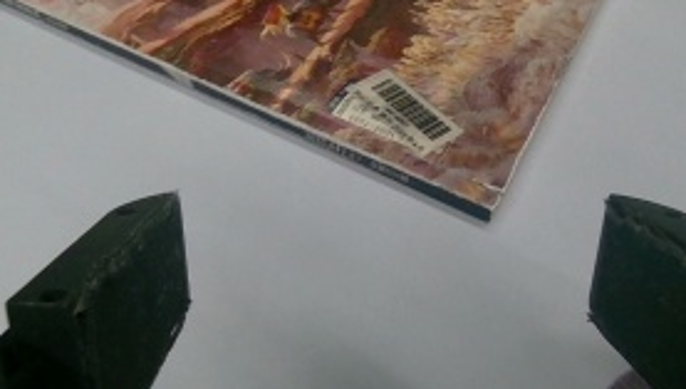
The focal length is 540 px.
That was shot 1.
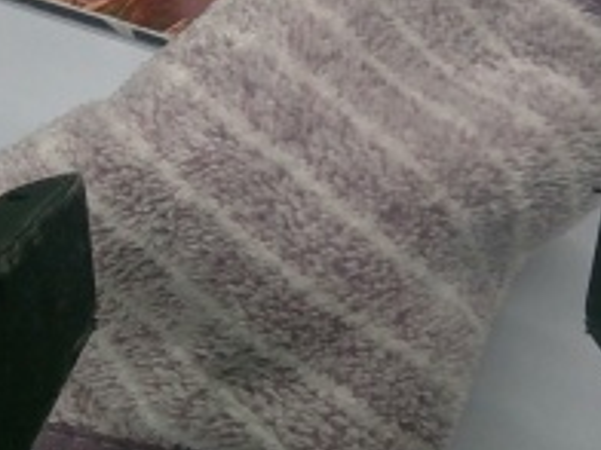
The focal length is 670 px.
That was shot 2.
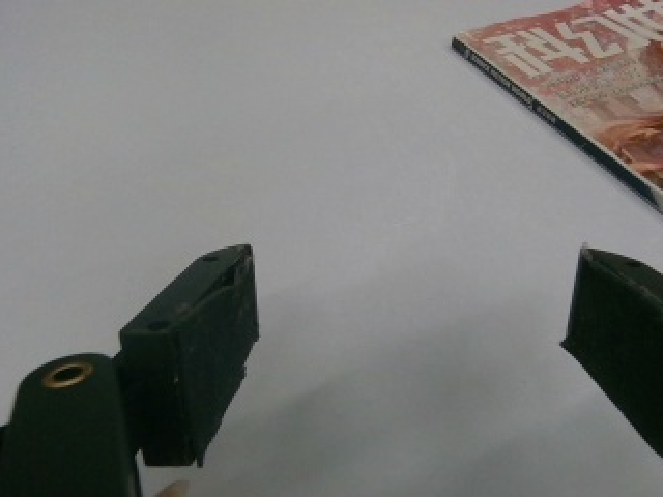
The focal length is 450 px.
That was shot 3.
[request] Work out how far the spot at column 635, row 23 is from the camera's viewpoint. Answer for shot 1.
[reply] 22.6 centimetres
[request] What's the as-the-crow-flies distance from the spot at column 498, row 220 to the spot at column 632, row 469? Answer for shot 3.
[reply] 8.4 centimetres
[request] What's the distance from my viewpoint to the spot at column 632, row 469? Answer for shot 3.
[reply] 10.1 centimetres
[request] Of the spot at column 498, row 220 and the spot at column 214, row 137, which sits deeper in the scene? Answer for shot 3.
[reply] the spot at column 214, row 137
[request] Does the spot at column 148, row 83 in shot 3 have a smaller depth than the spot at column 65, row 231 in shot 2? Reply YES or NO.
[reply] NO
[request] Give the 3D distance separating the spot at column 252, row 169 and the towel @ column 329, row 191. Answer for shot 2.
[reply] 1.5 centimetres
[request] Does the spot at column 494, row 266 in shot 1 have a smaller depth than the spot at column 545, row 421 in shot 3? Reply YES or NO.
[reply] NO
